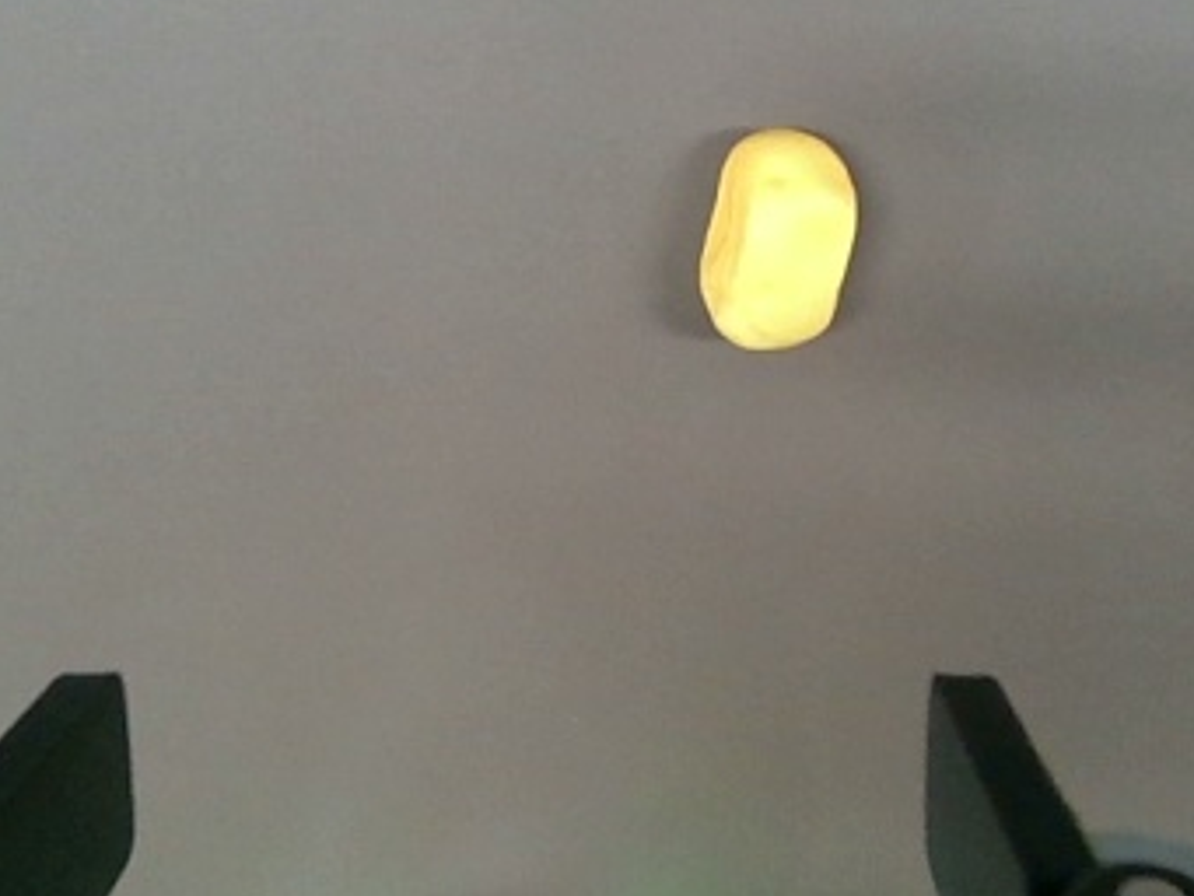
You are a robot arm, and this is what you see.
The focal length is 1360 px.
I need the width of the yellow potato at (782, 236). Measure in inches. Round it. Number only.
2
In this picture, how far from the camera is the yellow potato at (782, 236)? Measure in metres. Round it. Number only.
0.54
